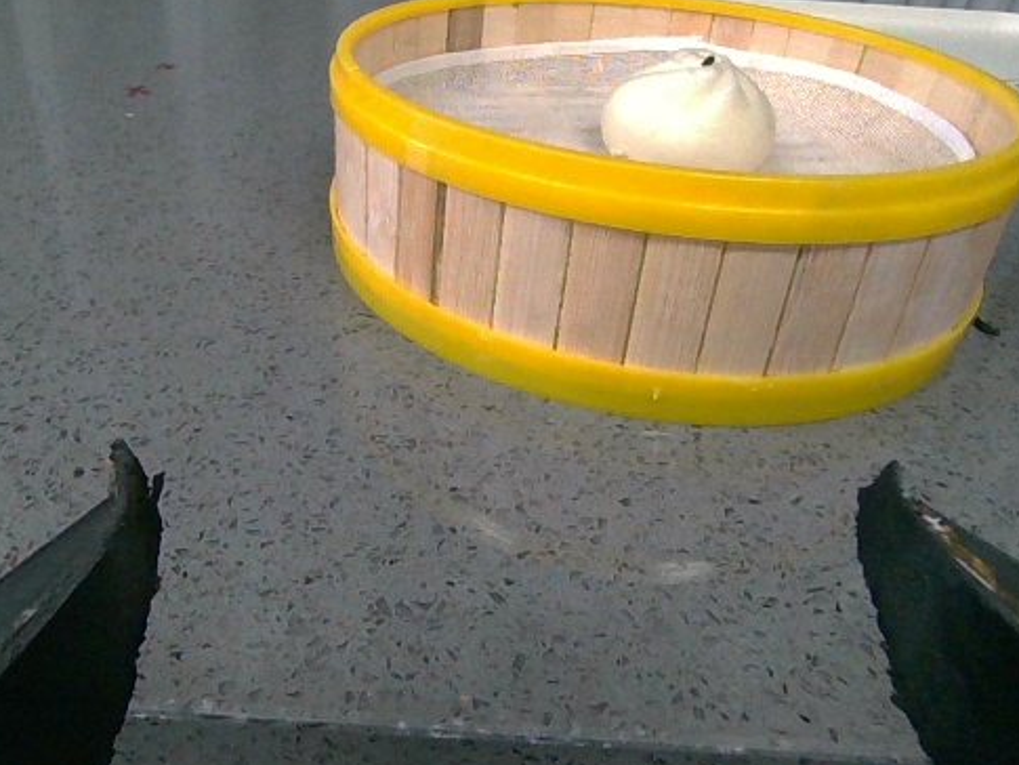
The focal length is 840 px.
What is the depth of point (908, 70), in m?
0.315
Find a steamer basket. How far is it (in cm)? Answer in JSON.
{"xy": [601, 282], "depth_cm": 20.6}
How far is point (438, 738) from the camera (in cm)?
14.6
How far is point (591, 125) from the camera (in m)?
0.342
